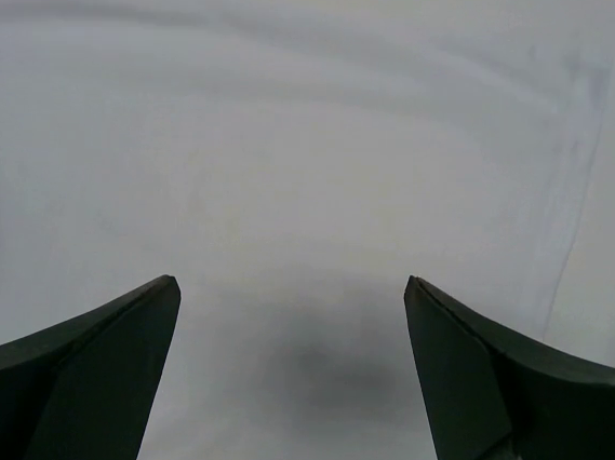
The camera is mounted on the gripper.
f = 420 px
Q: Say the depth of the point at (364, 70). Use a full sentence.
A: Along the camera's viewing axis, the point at (364, 70) is 27.4cm out.
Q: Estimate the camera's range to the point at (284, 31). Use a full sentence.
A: The camera sees the point at (284, 31) at a depth of 28.3cm.
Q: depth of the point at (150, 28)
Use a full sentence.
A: The depth of the point at (150, 28) is 29.8cm.
